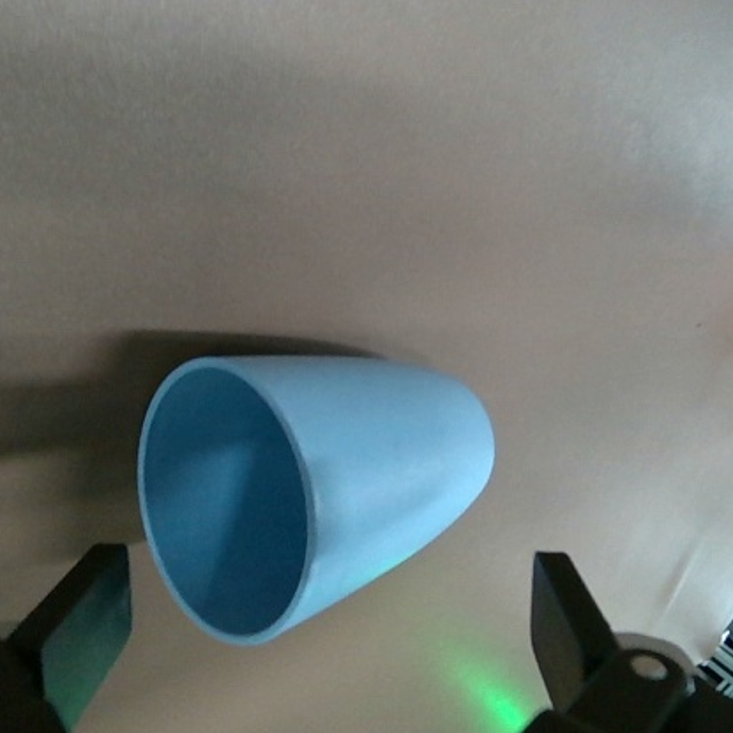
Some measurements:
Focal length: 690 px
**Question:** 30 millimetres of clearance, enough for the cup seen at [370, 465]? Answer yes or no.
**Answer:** no

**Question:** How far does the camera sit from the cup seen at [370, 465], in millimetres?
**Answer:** It's 188 millimetres away.

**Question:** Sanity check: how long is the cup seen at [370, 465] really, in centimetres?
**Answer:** 11.2 centimetres.

